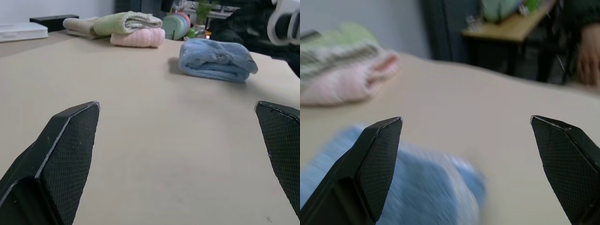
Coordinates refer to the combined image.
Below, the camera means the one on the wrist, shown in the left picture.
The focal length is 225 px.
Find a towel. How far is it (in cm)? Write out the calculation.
Position in the image: (217, 59)
Edges: (179, 54), (257, 65)
Apparent size = sqrt((257 - 179)**2 + (65 - 54)**2) = 79 px
Real size ~ 15.1 cm
Depth = focal length * real size / apparent size = 225 * 15.1 / 79 = 43.0 cm
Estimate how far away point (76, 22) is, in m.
0.655
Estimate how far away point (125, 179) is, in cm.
17.5
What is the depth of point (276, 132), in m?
0.083
